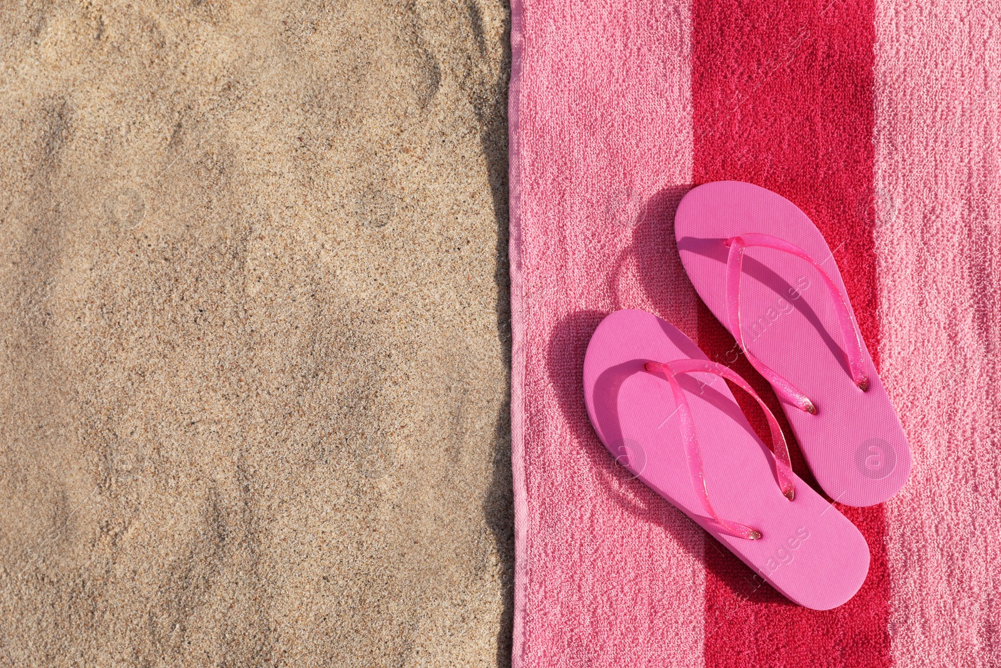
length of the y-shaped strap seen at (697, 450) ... 13.3 centimetres
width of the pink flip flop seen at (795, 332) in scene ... 8.9 centimetres
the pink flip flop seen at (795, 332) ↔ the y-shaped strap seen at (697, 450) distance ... 11.1 centimetres
